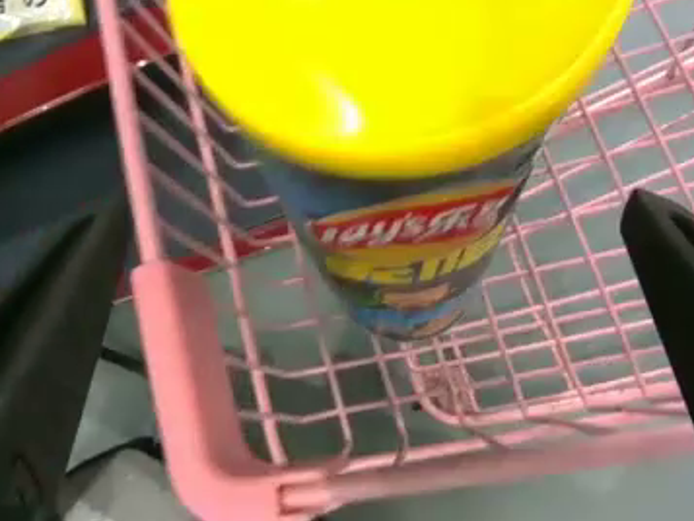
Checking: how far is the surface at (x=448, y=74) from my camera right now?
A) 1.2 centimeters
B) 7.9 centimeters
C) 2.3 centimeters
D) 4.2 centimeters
B)
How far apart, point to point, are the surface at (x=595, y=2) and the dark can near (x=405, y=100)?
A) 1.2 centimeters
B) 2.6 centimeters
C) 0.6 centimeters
B)
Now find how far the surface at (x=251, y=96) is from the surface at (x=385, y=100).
1.8 centimeters
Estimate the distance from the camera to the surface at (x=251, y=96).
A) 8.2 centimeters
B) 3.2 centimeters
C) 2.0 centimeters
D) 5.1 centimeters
A)
